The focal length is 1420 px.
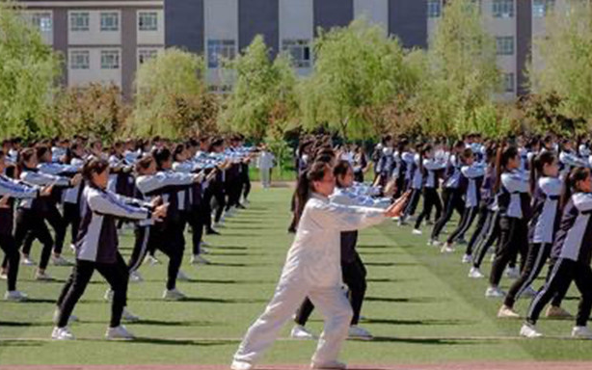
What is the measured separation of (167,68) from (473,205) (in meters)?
48.3

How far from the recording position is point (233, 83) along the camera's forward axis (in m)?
73.5

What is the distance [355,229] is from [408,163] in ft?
67.5

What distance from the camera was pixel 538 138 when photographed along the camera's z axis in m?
32.9

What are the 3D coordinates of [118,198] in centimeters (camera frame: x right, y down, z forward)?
(-183, 13, 1463)

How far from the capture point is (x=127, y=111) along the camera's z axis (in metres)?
75.3

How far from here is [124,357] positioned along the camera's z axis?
44.3ft

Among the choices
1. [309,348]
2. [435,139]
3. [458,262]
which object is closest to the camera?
[309,348]

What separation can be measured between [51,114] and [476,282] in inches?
2042

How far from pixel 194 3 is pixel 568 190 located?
62.8 meters

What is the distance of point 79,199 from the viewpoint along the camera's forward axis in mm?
24102

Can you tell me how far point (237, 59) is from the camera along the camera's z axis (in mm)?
72144

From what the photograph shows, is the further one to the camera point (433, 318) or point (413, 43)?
point (413, 43)

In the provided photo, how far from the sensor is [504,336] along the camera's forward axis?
1449cm

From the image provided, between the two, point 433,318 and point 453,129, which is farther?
point 453,129

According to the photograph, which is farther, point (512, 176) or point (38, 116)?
point (38, 116)

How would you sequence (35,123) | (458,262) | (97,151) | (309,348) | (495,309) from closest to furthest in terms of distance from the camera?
(309,348) → (495,309) → (458,262) → (97,151) → (35,123)

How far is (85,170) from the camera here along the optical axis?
14520mm

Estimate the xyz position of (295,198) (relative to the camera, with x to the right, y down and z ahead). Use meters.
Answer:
(0.00, 0.12, 12.75)

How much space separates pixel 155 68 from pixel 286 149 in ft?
42.0

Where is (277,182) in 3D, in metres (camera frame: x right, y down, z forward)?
(-0.77, -0.10, 58.43)

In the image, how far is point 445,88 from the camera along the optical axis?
7477 cm

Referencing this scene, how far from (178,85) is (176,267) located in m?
53.8
